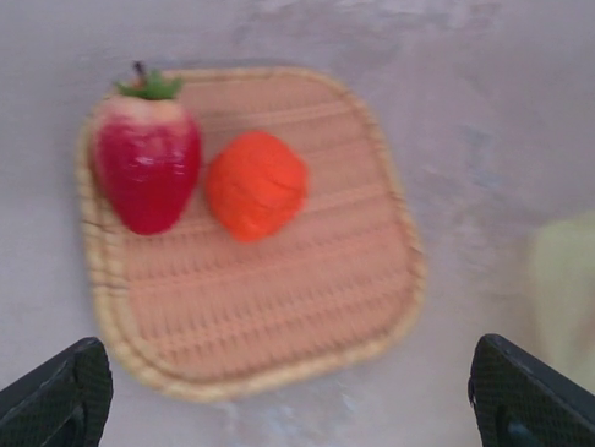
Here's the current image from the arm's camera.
Between the red strawberry-shaped fruit at (146, 159) and the wicker tray at (265, 309), the distance is 11 centimetres.
The Euclidean distance from the surface at (381, 165) to the orange fruit at (255, 183) measures 11 centimetres.
The red strawberry-shaped fruit at (146, 159) sits 24 centimetres from the camera.
Of the surface at (377, 141) and the wicker tray at (265, 309), the camera is closer to the wicker tray at (265, 309).
From the camera's viewpoint, the farther of the surface at (393, 63) and the surface at (311, 301) is the surface at (393, 63).
